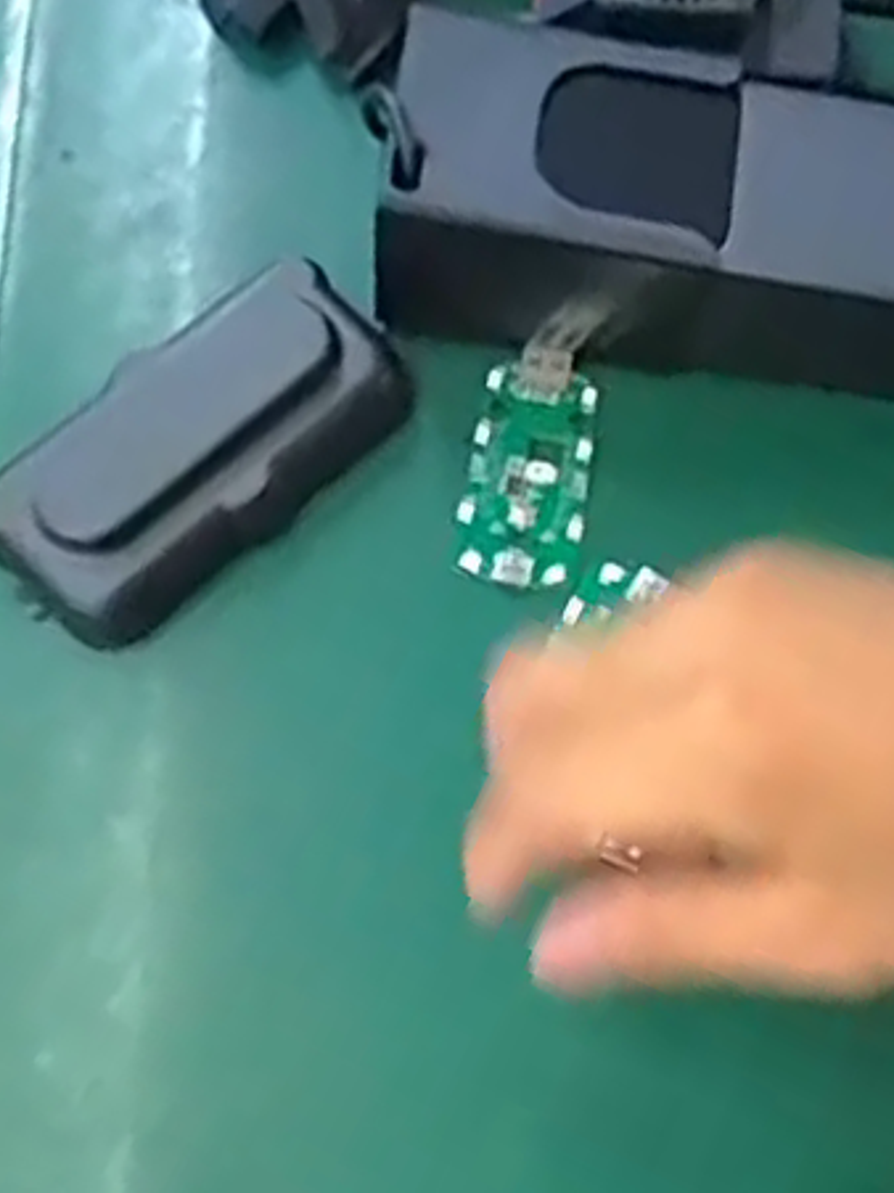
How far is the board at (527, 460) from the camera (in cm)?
38.8
